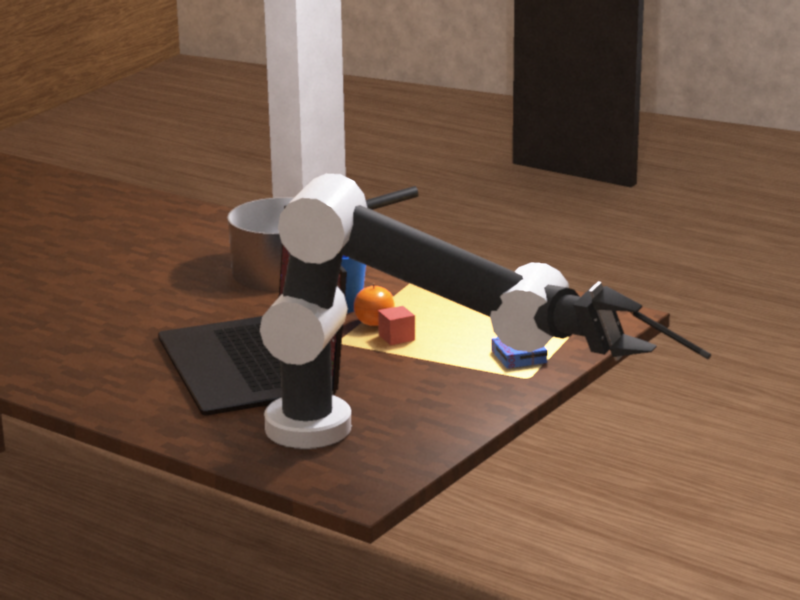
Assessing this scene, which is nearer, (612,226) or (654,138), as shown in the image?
(612,226)

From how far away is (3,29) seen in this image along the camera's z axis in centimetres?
629.7

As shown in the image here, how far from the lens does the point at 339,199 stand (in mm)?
2565

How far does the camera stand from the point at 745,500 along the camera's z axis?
3.81m

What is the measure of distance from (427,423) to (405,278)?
26.8 centimetres

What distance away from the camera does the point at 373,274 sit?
334.8 cm

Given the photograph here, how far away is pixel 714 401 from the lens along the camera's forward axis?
4260 millimetres

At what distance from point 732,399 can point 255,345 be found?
1.64 meters

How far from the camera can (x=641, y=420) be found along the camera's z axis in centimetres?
417.2

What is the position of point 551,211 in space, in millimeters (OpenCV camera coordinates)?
(472, -276, 5510)

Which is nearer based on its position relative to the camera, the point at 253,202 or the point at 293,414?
the point at 293,414

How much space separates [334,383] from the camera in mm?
2859

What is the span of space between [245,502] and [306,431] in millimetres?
1196

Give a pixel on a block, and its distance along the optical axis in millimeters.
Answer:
(396, 325), 3033 millimeters

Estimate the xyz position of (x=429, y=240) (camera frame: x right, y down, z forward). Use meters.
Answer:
(0.044, -0.088, 2.624)

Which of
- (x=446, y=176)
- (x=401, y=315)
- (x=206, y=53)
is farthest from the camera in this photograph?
(x=206, y=53)

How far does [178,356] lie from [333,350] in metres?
0.30

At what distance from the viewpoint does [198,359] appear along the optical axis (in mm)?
2974
